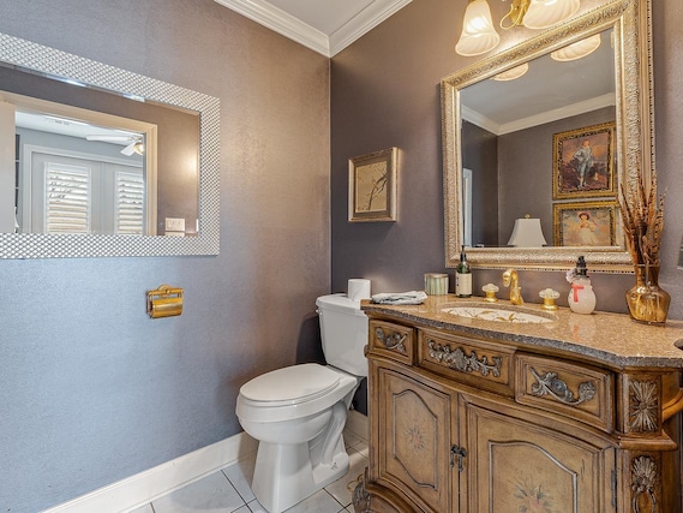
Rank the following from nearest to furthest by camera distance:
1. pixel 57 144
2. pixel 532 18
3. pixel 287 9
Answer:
1. pixel 532 18
2. pixel 57 144
3. pixel 287 9

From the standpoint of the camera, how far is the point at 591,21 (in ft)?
3.65

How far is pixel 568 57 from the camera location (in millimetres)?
1187

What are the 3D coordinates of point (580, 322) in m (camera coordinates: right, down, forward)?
(0.70, 0.19, 0.97)

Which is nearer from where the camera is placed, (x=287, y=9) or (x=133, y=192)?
(x=133, y=192)

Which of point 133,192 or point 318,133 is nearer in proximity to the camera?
point 133,192

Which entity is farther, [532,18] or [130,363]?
[130,363]

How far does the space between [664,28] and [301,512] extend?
2206mm

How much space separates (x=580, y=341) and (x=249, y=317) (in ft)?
5.15

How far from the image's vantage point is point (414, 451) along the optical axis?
116cm

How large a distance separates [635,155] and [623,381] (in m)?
0.75

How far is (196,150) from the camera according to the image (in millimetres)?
1715

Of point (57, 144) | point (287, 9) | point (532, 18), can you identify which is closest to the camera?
point (532, 18)

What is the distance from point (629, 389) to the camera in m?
0.68

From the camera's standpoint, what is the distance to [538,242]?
4.18 feet

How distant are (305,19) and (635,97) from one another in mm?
1740

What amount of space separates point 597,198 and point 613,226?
108mm

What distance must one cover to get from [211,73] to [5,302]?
134 cm

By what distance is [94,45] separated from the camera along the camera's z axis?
148 cm

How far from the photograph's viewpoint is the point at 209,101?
1740 mm

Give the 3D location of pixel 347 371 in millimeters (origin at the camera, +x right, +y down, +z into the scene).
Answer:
(36, 615, 1806)

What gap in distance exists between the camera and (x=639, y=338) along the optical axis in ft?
2.56

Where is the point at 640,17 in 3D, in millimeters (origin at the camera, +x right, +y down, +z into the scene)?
(931, -743, 1016)
